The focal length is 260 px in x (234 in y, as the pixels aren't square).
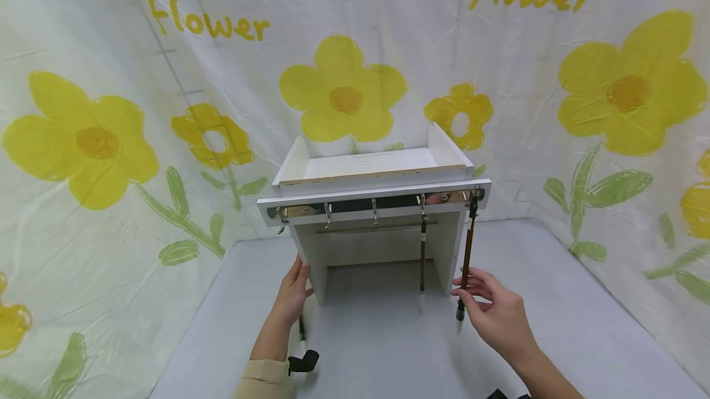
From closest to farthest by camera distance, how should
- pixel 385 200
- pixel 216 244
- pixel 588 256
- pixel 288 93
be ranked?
1. pixel 385 200
2. pixel 288 93
3. pixel 588 256
4. pixel 216 244

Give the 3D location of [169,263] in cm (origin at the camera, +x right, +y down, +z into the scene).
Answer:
(-43.4, 16.2, 60.0)

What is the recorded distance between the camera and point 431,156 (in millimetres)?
618

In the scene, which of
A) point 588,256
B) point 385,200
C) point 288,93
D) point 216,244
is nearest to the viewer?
point 385,200

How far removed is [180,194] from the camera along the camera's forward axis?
66.1 centimetres

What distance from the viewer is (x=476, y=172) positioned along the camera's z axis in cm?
69.5

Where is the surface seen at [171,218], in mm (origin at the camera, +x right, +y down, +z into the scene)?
(-441, 48, 619)

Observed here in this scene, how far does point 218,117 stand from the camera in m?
0.61

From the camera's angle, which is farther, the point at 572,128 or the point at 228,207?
the point at 228,207

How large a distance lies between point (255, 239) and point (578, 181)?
2.991 feet

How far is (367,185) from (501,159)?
478 millimetres

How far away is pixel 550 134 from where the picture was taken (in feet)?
2.05

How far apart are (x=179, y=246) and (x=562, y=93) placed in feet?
3.15

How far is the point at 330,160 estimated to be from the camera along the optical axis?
0.66 m

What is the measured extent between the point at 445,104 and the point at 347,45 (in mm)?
247

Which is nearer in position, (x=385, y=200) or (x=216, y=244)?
(x=385, y=200)

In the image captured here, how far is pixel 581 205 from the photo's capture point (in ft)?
2.01

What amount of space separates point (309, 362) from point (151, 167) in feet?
1.84

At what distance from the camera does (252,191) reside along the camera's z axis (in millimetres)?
743

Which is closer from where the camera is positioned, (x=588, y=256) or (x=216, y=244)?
(x=588, y=256)

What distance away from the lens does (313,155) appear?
672 mm

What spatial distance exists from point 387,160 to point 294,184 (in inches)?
10.93

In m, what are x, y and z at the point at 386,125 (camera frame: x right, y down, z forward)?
(0.065, -0.197, 0.628)
